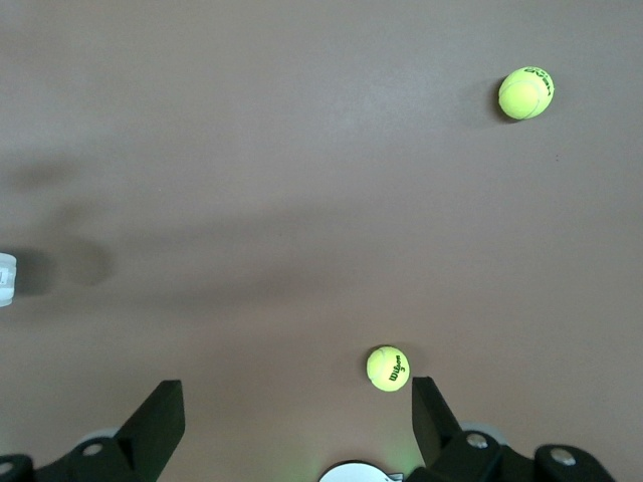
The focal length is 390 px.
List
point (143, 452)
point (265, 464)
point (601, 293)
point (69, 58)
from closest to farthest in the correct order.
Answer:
1. point (143, 452)
2. point (69, 58)
3. point (601, 293)
4. point (265, 464)

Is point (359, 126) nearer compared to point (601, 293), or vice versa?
point (359, 126)

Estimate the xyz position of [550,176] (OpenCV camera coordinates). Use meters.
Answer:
(0.344, -0.101, 0.587)

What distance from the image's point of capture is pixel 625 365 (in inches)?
25.96

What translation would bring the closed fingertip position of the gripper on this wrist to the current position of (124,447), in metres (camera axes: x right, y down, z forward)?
(-0.047, 0.000, -0.052)

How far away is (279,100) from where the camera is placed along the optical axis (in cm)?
56.8

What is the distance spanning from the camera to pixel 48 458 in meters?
0.721

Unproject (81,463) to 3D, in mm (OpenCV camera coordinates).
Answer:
(-61, 56, 97)

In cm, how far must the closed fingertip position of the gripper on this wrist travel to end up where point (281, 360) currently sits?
52.7

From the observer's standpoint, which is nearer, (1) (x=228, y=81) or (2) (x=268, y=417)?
(1) (x=228, y=81)

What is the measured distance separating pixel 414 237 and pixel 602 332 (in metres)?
0.364

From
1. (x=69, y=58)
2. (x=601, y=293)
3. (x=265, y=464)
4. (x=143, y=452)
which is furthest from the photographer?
(x=265, y=464)

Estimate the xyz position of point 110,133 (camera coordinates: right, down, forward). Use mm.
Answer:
(-322, -165, 582)

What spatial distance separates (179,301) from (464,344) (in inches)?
19.07

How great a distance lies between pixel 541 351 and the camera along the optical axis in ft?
2.154

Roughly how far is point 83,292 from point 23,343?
15.2 centimetres

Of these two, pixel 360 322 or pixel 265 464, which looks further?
pixel 265 464

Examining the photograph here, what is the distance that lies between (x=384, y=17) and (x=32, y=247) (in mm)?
649

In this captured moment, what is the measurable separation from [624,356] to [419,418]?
71.2 centimetres

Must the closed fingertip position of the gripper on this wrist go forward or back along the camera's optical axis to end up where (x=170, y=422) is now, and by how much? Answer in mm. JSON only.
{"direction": "back", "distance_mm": 27}

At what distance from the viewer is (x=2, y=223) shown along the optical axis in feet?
2.020

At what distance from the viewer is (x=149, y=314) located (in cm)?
65.1

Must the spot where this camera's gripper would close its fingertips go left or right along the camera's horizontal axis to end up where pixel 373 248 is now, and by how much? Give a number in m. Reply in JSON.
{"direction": "right", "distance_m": 0.089}

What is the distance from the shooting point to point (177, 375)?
0.677 meters

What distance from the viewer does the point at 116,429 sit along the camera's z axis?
704mm

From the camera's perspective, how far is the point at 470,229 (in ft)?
1.998

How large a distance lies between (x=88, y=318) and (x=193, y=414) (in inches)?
9.70
